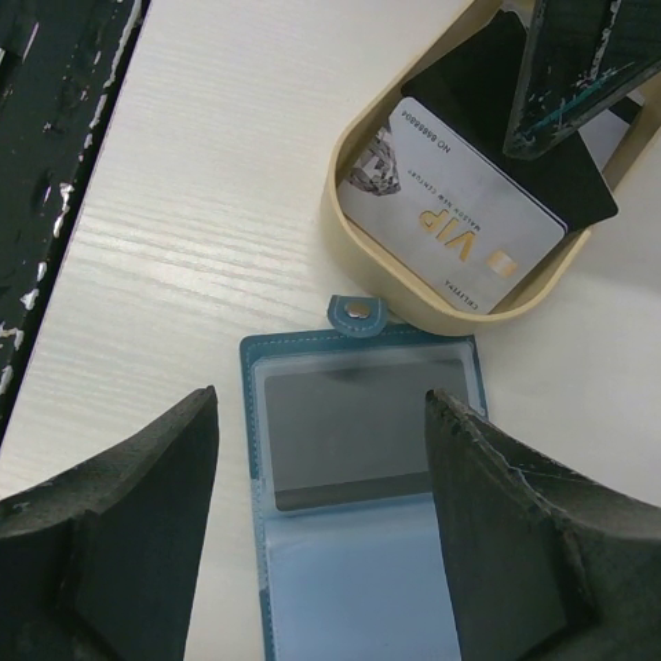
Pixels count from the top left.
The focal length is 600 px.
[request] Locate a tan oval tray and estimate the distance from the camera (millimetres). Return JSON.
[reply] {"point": [340, 222], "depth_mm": 228}
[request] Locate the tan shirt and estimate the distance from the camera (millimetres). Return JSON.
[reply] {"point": null, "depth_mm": null}
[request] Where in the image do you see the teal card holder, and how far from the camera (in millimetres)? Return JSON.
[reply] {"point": [365, 552], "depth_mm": 232}
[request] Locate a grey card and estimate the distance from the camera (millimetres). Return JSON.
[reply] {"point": [353, 428], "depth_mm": 243}
